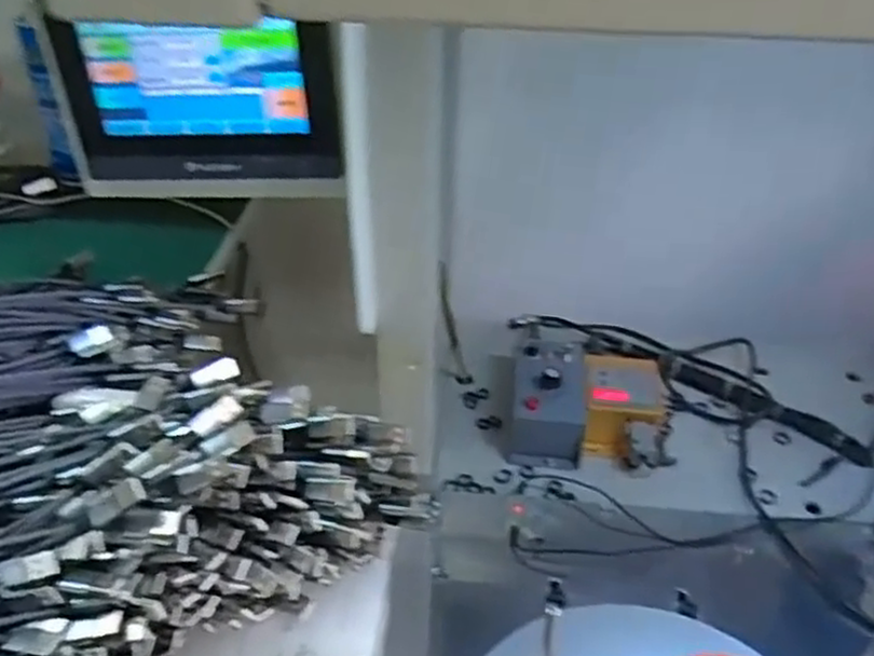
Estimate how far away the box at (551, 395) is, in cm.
79.6
